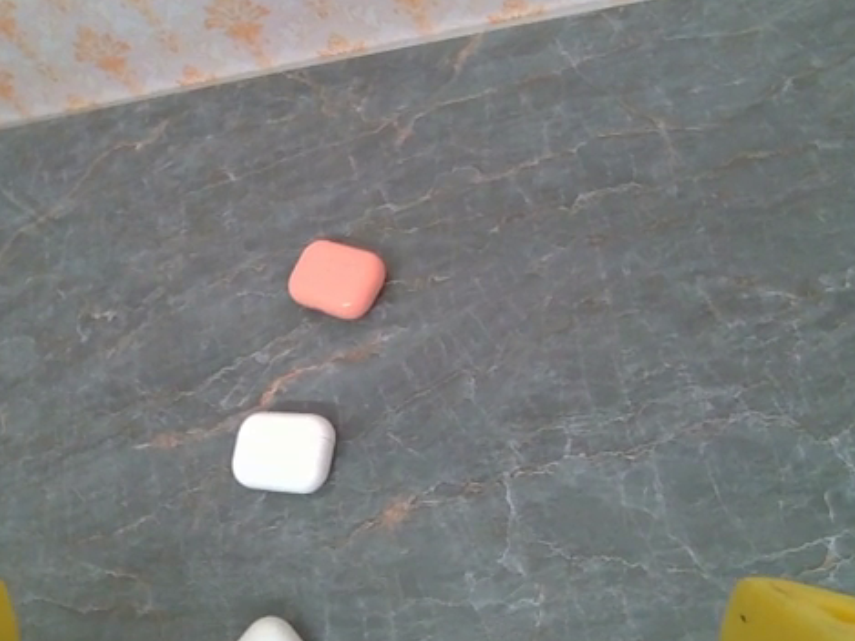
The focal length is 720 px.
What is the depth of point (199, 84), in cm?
63.0
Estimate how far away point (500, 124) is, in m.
0.461
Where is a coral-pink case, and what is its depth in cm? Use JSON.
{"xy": [336, 279], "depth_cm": 43.2}
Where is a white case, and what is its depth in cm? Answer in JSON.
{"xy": [283, 454], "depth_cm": 39.4}
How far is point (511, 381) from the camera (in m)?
0.381
